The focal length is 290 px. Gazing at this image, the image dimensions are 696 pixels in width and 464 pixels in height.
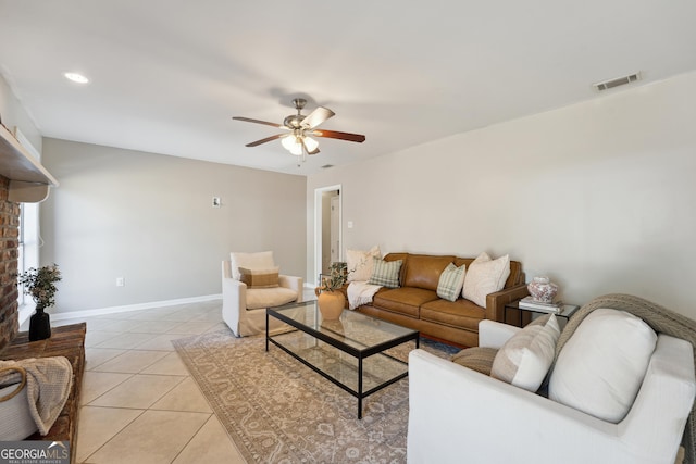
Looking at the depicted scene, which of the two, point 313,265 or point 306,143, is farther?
point 313,265

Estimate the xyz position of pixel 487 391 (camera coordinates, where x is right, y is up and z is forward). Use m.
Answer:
(0.52, -0.60, 1.09)

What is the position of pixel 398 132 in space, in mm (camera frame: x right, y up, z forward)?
(608, 1202, 3533)

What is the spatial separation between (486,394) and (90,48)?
2.97 m

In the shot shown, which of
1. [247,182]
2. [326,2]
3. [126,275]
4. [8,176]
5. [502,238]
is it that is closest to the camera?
[326,2]

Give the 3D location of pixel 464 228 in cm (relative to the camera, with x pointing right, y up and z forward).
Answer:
(143, 4, 359)

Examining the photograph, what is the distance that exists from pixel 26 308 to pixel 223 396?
8.66 feet

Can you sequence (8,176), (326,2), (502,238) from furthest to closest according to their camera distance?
(502,238), (8,176), (326,2)

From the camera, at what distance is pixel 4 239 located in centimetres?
204

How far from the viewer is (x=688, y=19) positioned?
1669 mm

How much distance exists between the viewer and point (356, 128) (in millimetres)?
3410

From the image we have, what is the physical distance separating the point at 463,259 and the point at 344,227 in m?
2.34

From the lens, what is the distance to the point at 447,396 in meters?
1.21

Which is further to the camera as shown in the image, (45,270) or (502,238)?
(502,238)

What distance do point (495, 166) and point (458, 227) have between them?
813 mm

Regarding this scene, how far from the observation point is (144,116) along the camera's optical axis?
3051 mm

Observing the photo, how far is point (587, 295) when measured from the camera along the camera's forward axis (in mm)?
2721

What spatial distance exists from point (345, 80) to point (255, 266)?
2.51 m

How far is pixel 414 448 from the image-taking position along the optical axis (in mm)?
1332

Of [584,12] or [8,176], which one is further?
[8,176]

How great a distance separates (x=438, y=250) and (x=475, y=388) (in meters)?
2.83

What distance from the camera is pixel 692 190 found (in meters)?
2.26

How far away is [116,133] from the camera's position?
3566 mm
